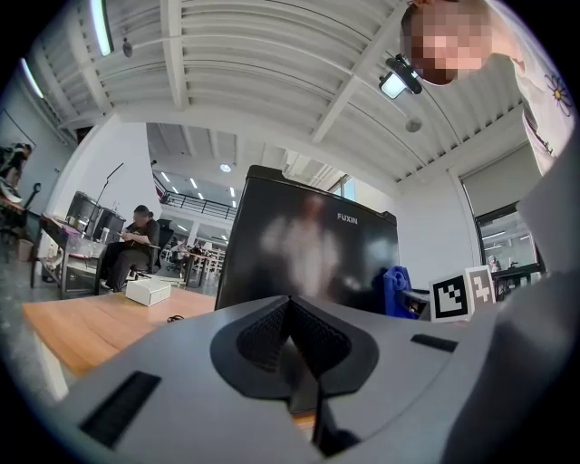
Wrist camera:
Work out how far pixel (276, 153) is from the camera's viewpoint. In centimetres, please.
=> 466.4 centimetres
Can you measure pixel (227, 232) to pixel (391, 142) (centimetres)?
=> 580.6 centimetres
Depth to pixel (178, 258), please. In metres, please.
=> 3.615 metres
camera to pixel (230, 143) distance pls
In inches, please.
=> 162.9 inches
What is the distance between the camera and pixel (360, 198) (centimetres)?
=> 336.5 centimetres
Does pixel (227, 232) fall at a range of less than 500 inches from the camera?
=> Yes
